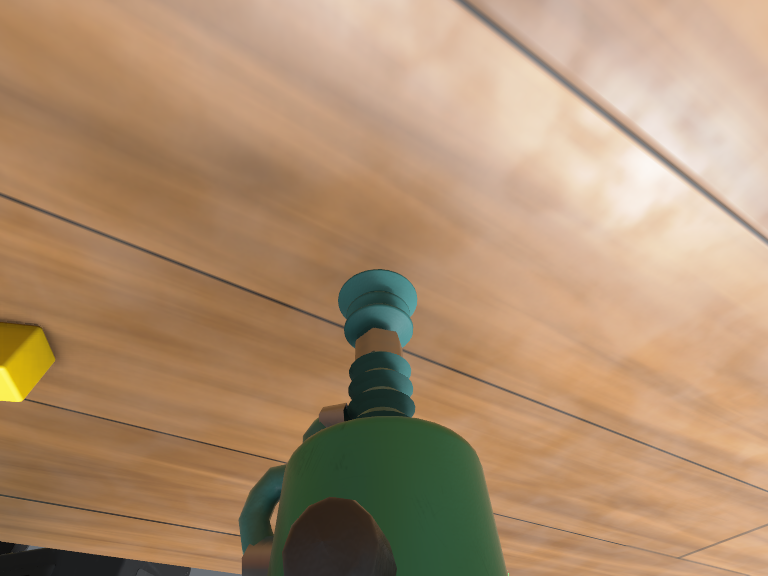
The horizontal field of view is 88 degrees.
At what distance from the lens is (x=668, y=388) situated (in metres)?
0.247

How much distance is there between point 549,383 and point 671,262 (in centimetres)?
9.5

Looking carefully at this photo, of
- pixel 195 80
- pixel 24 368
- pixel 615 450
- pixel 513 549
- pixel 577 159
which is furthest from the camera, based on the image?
pixel 513 549

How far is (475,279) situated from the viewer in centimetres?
18.8

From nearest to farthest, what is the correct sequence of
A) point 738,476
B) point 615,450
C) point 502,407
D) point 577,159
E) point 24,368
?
point 577,159, point 24,368, point 502,407, point 615,450, point 738,476

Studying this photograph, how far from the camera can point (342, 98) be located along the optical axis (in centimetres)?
13.7

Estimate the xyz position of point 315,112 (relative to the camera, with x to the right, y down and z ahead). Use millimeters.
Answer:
(-24, -62, 139)

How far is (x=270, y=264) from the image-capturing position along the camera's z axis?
0.586 feet

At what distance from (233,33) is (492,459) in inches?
11.65

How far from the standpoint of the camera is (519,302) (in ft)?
0.650

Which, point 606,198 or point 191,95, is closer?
point 191,95

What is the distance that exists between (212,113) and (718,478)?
441mm

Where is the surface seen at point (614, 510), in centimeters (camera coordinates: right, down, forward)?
(20.8, 20.1, 35.7)

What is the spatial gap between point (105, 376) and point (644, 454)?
0.367 meters

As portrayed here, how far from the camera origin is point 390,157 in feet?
0.493

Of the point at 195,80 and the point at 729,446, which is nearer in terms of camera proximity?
the point at 195,80

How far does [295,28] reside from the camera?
12.4 cm

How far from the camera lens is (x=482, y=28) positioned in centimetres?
12.6

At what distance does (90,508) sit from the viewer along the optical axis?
318mm

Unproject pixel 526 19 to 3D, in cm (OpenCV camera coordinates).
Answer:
(4.5, -8.5, 12.5)

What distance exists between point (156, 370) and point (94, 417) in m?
0.067

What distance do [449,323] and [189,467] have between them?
22.1 centimetres

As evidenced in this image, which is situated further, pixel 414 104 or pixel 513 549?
pixel 513 549
